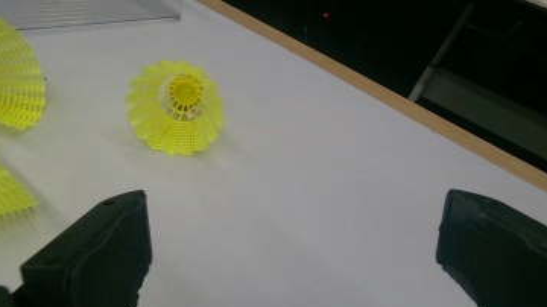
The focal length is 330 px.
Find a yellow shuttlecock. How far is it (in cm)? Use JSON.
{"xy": [173, 102], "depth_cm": 23.2}
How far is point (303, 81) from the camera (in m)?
0.37
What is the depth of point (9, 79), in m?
0.21
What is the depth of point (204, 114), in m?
0.23
